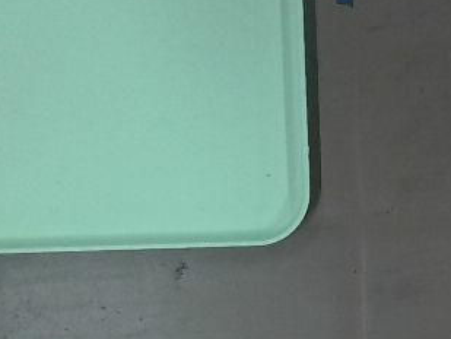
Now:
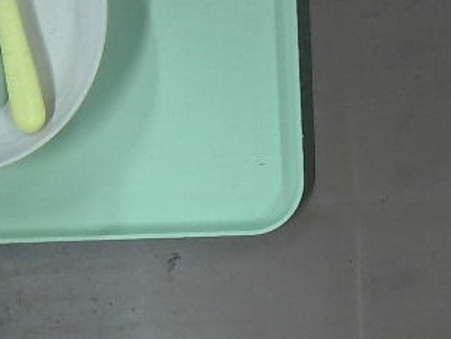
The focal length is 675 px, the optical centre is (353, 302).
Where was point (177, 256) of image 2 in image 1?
[184, 265]
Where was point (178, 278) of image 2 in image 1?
[185, 287]
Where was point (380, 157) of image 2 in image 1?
[385, 168]
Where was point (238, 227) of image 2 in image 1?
[245, 237]
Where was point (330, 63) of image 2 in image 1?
[336, 76]
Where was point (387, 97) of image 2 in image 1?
[392, 109]
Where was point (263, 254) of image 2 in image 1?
[269, 264]
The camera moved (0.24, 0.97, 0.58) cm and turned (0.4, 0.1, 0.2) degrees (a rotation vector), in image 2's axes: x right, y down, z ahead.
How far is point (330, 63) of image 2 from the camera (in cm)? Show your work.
Same point in image 1: (336, 76)
Lens distortion: small
Without the rotation = (336, 76) rotated by (-0.4, -0.1, -0.2) degrees = (334, 81)
Disparity in y = 81 − 63 = 18 px
Pixels from centre = 81 − 302 = -221 px
Depth = (focal length × move down − pixels from centre × move ahead) / disparity = (675 × 0.97 − (-221) × 0.58) / 18 = (654.75 − (-128.18)) / 18 = 782.93 / 18 = 43.5 cm
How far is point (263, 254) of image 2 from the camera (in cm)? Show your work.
Same point in image 1: (269, 264)
Lens distortion: small
Without the rotation = (269, 264) rotated by (-0.4, -0.1, -0.2) degrees = (268, 269)
Disparity in y = 269 − 254 = 15 px
Pixels from centre = 269 − 302 = -33 px
Depth = (focal length × move down − pixels from centre × move ahead) / disparity = (675 × 0.97 − (-33) × 0.58) / 15 = (654.75 − (-19.14)) / 15 = 673.89 / 15 = 44.9 cm
